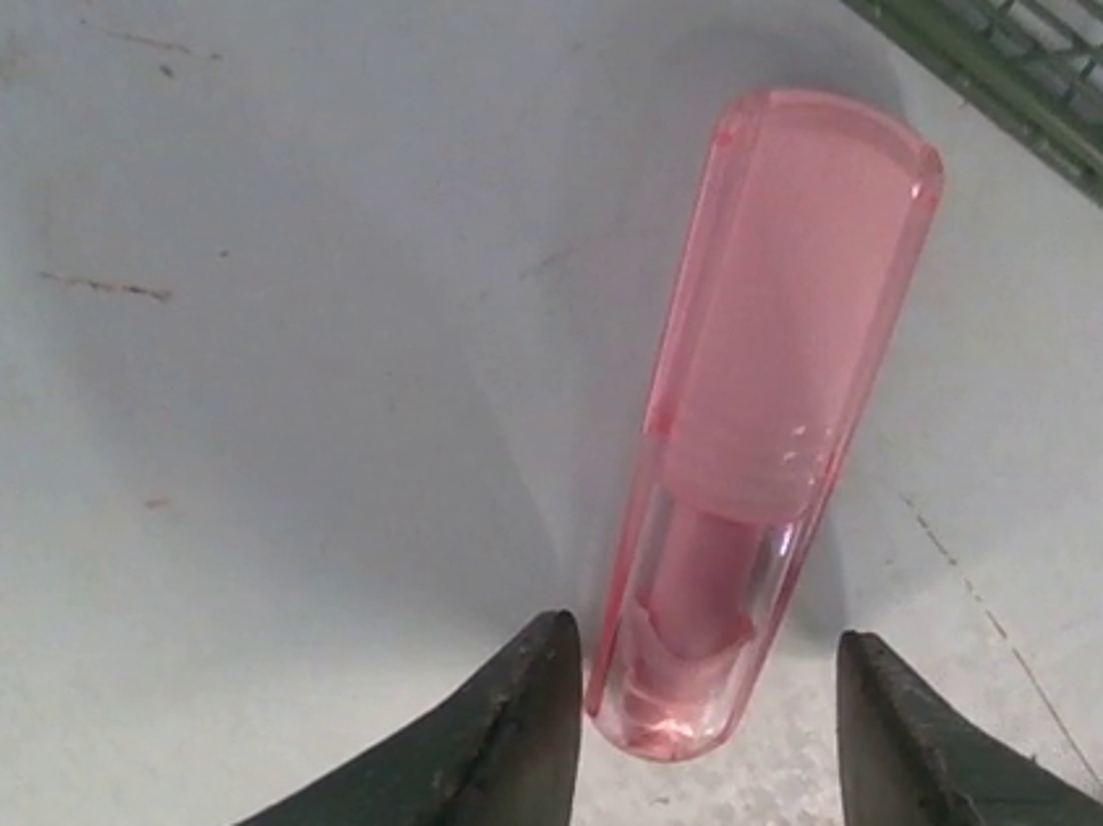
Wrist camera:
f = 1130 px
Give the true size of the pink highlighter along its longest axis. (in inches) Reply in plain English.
Roughly 3.4 inches.
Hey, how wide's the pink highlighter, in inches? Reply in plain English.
0.9 inches
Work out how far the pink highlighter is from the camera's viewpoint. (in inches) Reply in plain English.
It's 4.8 inches away.
